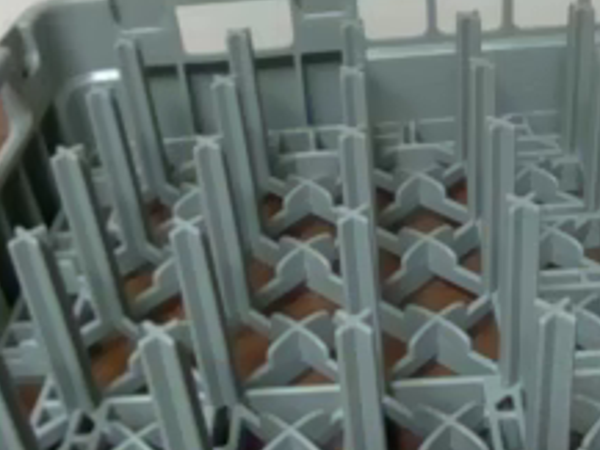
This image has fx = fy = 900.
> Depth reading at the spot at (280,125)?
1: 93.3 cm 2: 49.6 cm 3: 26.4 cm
2
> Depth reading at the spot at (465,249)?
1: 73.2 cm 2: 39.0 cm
2
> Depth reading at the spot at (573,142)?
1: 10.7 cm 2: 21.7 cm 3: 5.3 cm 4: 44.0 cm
4
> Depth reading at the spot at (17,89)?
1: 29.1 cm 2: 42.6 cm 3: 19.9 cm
2
